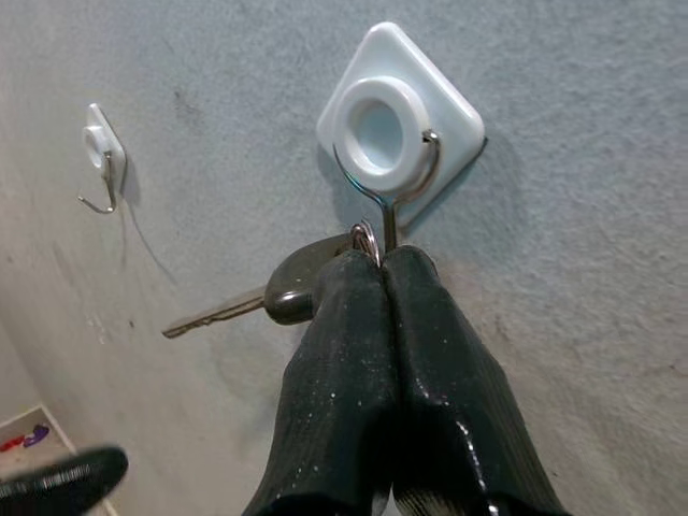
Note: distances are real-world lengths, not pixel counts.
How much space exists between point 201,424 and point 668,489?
0.281 m

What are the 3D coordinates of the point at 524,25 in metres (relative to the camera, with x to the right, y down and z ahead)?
(0.037, -0.046, 0.087)

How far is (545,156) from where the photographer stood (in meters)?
0.093

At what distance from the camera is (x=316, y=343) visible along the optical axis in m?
0.066

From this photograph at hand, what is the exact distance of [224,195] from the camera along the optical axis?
0.192m

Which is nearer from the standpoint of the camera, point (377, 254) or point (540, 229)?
point (540, 229)

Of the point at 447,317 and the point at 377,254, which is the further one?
the point at 377,254

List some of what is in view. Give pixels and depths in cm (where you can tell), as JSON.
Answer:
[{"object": "black-headed key", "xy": [297, 288], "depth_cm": 12.1}, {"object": "ring", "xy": [367, 238]}]

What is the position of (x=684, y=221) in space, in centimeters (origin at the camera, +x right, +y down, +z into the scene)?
(6.4, -0.5, 8.1)

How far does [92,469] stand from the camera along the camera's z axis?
171 millimetres

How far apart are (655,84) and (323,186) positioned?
0.092 meters

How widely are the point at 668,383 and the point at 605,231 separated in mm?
36

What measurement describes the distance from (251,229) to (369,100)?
0.092 meters

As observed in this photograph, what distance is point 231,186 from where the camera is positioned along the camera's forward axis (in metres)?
0.185

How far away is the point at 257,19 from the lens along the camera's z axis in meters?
0.140

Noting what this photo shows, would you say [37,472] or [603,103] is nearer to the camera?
[603,103]

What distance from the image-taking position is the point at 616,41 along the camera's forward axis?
7.8 centimetres

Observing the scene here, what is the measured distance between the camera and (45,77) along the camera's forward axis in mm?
297
